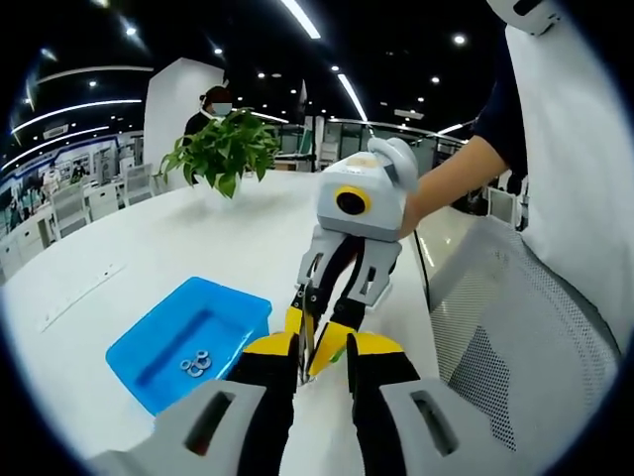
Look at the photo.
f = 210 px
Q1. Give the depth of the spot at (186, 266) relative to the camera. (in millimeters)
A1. About 338 millimeters

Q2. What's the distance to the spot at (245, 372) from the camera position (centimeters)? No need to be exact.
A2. About 7 centimeters

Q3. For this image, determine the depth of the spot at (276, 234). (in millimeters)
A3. About 505 millimeters

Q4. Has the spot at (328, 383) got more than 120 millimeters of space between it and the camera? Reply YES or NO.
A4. YES

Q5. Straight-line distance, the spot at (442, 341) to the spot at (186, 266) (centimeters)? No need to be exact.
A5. About 45 centimeters

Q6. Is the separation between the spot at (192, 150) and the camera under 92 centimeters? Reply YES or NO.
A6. YES

